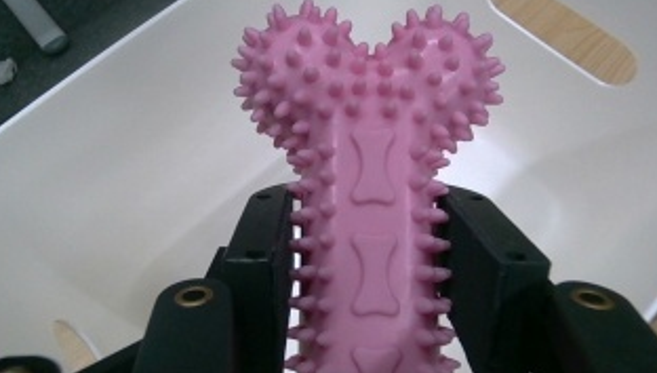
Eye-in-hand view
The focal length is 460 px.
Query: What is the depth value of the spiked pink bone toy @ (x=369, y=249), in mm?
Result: 75
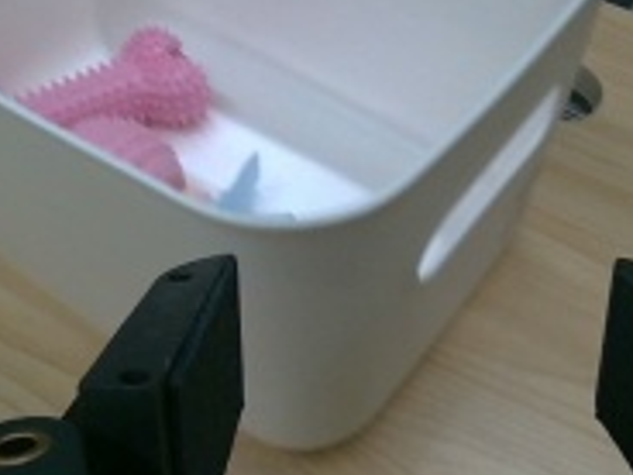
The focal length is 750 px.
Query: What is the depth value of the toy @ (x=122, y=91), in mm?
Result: 352
